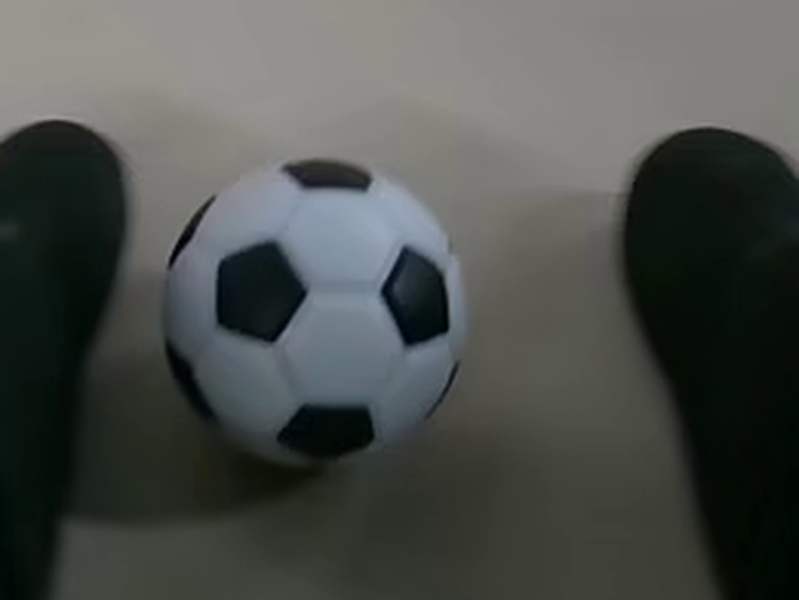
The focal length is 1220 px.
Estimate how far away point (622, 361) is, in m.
0.095
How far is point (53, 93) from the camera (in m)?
0.119
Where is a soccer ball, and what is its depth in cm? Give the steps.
Pixel: (314, 309)
Edges: (165, 336), (462, 286)
Span in the image = √((462 - 165)² + (336 - 286)²) = 301 px
Physical span ≈ 2.3 cm
Depth = focal length · physical span / span in the image = 1220 · 2.3 / 301 = 9.3 cm
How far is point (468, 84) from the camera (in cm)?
11.8
